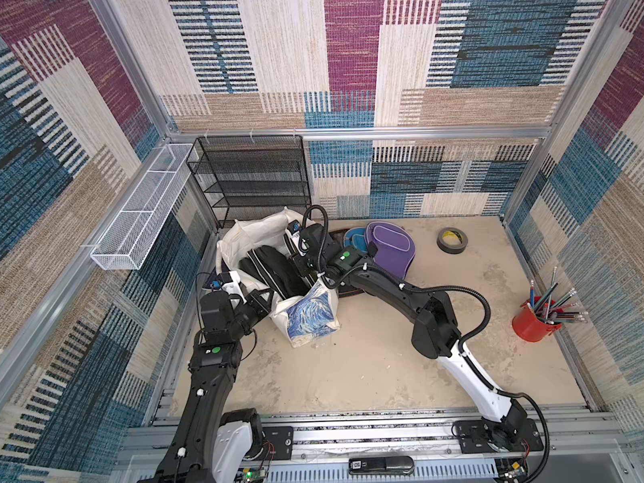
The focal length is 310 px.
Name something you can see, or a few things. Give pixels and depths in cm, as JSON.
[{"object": "white wire mesh basket", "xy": [127, 243], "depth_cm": 71.4}, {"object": "black wire mesh shelf", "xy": [237, 175], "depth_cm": 110.0}, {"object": "black tape roll", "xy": [450, 240], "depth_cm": 115.5}]
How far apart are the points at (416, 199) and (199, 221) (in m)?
0.845
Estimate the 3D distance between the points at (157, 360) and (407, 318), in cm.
75.7
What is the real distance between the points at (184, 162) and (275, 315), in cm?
51.1
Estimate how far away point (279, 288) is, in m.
0.854
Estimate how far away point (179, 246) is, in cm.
102.8
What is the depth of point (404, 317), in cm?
64.2
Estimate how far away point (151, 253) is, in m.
0.705
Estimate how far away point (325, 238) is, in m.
0.724
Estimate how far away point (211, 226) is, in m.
1.239
